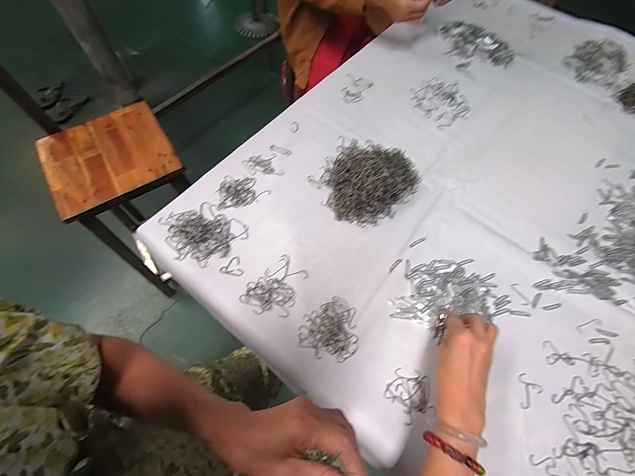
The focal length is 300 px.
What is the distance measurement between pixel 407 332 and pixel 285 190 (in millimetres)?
329

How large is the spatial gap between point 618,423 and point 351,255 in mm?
441

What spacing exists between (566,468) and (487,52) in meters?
0.880

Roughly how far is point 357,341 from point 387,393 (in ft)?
0.263

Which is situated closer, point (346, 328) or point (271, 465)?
point (271, 465)

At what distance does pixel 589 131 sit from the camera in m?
0.672

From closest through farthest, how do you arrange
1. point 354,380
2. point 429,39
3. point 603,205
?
point 354,380 → point 603,205 → point 429,39

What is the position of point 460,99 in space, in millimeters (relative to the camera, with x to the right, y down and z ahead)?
(334, -325, 708)

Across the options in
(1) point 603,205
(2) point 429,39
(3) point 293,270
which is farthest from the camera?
(2) point 429,39

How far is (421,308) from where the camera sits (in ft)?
1.598

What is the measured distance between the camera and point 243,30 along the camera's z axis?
62.69 inches

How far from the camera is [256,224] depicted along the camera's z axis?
0.542 m

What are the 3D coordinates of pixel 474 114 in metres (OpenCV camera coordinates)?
(0.358, -0.281, 0.688)

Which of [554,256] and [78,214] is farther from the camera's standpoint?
[78,214]

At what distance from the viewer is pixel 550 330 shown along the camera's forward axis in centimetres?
48.1

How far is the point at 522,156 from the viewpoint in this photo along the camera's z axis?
637mm

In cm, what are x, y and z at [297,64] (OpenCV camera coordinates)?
(-6.6, -55.7, 97.0)

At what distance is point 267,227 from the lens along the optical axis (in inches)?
21.23

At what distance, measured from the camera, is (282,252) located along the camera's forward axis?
51.7cm

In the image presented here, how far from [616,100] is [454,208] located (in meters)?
0.539

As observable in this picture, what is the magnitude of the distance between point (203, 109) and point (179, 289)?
87.7 cm

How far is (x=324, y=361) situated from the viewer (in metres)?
0.446
